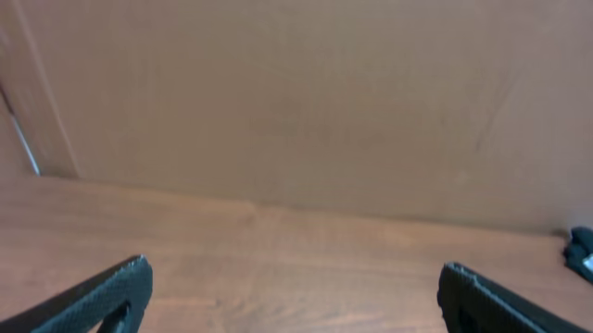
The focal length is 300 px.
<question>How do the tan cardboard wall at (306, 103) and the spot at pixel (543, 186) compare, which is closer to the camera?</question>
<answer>tan cardboard wall at (306, 103)</answer>
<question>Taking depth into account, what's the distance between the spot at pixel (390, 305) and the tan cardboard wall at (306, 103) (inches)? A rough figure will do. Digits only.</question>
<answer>14</answer>
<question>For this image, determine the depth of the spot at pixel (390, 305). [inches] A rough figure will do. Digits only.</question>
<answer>19</answer>
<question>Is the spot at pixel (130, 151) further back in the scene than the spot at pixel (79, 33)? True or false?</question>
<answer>True</answer>
